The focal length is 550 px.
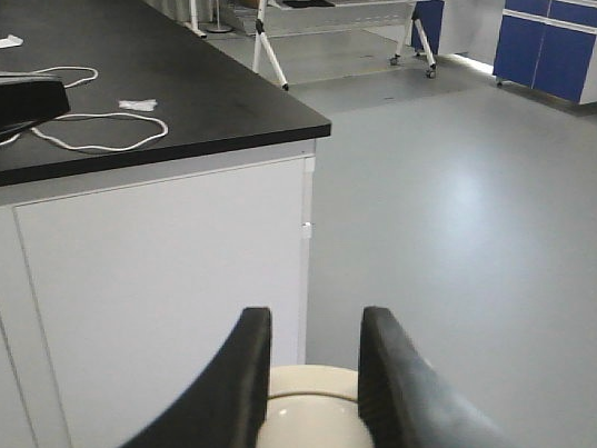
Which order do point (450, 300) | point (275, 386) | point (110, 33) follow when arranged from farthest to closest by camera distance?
1. point (450, 300)
2. point (110, 33)
3. point (275, 386)

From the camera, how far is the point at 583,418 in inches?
54.67

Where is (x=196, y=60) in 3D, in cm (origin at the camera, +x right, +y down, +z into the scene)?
(-26.1, -42.0, 140.6)

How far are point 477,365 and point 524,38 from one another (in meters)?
2.885

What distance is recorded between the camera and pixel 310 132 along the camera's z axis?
3.279ft

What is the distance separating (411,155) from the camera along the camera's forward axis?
2.891 meters

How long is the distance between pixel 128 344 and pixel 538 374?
43.57 inches

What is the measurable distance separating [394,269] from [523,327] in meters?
0.469

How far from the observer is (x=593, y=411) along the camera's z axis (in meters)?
1.406

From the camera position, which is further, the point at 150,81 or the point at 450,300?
the point at 450,300

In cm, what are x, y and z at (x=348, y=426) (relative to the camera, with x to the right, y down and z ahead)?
(0.9, 3.4, 9.4)

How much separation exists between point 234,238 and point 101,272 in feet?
0.789

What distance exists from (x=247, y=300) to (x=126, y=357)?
0.255m

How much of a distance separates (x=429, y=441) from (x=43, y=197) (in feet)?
2.917

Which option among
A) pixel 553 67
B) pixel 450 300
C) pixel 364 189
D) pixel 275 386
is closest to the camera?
pixel 275 386

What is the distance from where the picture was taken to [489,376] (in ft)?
4.962

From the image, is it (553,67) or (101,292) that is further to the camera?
(553,67)

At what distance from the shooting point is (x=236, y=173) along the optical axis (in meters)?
0.984

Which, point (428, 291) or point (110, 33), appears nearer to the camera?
point (110, 33)

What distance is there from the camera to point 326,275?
1919 millimetres

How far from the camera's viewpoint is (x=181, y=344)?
3.696 ft

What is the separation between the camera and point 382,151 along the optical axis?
2932 mm

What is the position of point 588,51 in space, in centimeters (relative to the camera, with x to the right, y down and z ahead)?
(176.0, -104.7, 327.0)
